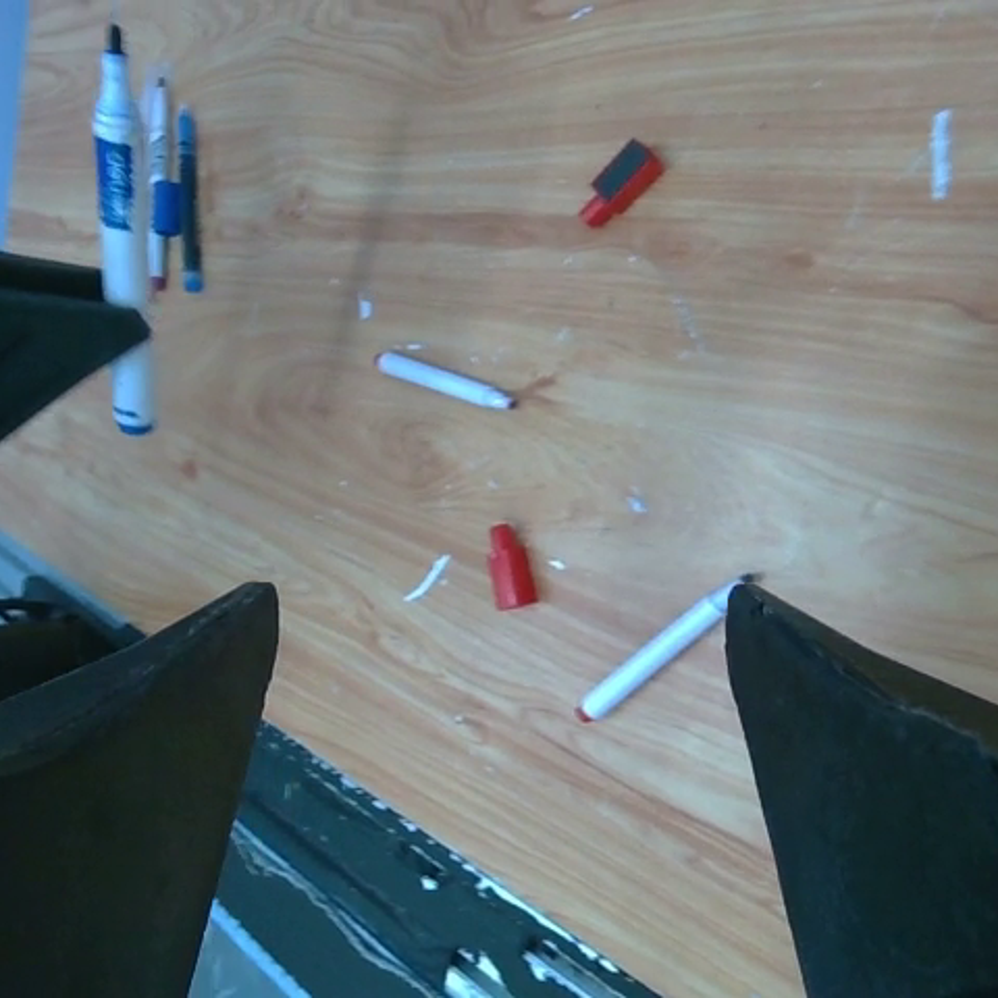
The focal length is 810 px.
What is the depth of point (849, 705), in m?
0.096
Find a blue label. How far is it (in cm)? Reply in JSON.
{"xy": [111, 154], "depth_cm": 24.4}
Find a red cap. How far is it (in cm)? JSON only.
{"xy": [508, 562], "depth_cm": 32.3}
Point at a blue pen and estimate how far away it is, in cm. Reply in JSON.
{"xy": [186, 115], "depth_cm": 49.3}
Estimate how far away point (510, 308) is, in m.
0.338
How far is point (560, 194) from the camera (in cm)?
32.3
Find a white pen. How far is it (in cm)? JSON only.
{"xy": [398, 364], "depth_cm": 36.8}
